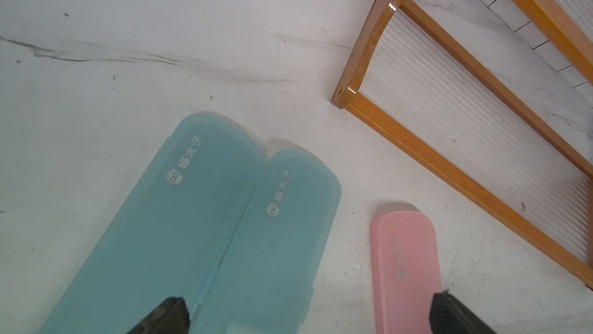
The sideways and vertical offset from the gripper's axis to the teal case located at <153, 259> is 96 millimeters left and 46 millimeters down.
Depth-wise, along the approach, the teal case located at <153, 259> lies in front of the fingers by 63 millimeters.
